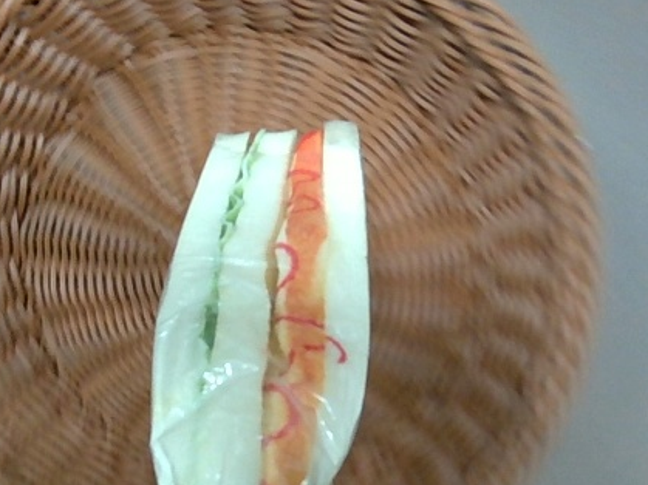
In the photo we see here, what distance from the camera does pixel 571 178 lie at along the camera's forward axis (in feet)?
0.752

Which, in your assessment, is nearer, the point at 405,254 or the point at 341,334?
the point at 341,334

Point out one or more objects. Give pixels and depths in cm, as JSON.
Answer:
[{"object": "sandwich", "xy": [262, 371], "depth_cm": 14.1}, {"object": "basket", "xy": [0, 264], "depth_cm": 28.2}]

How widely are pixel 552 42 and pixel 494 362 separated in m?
0.145

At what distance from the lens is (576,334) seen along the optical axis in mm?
235

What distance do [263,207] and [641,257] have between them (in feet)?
0.672

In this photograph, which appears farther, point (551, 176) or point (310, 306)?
point (551, 176)

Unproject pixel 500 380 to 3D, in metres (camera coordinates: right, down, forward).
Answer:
(0.076, 0.060, 0.257)

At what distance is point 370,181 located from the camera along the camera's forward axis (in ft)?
0.895

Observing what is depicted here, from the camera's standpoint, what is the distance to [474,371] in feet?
0.882

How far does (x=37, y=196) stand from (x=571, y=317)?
0.799ft

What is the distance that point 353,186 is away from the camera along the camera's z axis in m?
0.176

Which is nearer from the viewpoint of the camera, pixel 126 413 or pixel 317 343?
pixel 317 343

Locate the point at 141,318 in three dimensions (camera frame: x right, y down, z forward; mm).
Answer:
(-89, 38, 288)

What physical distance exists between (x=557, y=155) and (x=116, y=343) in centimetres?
21.4

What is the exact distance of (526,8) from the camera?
11.03 inches

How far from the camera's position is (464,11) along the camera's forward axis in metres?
0.227

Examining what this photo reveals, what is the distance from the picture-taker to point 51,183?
283 mm
